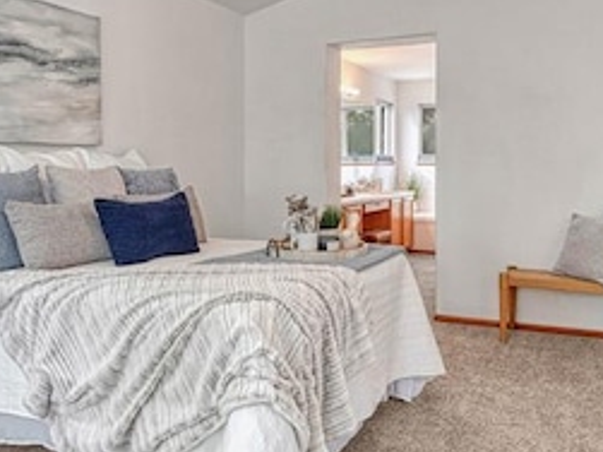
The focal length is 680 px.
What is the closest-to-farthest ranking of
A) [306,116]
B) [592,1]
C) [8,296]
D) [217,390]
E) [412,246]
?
[217,390] < [8,296] < [592,1] < [306,116] < [412,246]

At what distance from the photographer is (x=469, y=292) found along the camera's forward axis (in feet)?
15.8

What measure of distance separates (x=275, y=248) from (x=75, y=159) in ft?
4.00

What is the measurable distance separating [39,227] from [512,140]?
3.22m

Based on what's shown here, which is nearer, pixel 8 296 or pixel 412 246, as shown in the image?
pixel 8 296

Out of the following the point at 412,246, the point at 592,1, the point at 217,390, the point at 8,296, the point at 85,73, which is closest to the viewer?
the point at 217,390

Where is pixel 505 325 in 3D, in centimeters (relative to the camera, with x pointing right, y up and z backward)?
(126, -60, -436)

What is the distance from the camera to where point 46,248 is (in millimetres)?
2620

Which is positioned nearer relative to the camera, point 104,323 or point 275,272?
point 104,323

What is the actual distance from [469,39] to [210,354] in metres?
3.52

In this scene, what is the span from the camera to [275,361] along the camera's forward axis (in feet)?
6.04

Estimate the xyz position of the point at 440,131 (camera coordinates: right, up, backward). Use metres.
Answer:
(0.97, 0.68, -4.80)

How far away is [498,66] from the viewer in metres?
4.63

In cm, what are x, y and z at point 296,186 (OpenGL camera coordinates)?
(-5, 33, -532)

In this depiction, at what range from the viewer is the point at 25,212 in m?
2.62

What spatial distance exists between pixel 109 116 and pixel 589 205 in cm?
309

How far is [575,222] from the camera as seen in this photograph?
4.29 m

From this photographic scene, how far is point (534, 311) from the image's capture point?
4.67 m

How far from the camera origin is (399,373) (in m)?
3.00

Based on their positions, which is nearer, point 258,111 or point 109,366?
point 109,366

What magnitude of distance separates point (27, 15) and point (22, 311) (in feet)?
5.93

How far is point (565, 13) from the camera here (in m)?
4.44

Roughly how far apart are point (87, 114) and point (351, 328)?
2.13 meters
